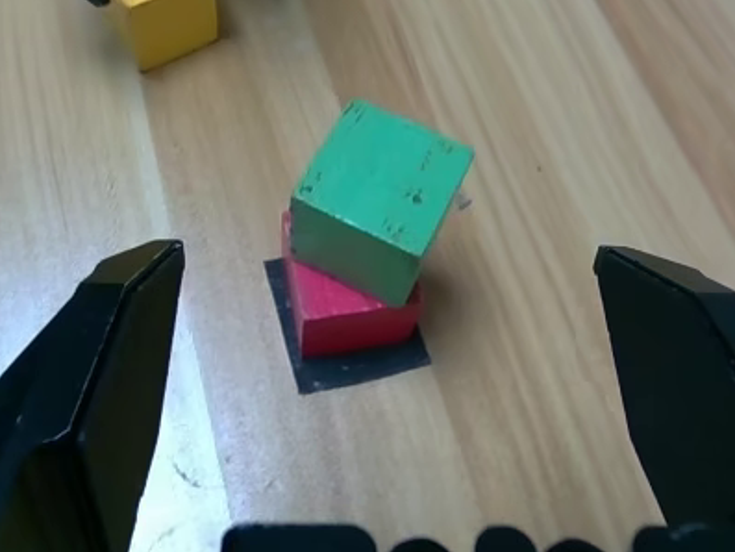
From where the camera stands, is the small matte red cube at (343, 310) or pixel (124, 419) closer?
pixel (124, 419)
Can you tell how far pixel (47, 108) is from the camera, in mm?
298 millimeters
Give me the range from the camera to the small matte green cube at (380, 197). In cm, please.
20.7 centimeters
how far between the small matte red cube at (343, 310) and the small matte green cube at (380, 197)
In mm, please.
44 millimeters
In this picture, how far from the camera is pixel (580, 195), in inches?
12.1 inches
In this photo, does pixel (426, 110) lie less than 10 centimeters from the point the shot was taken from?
no
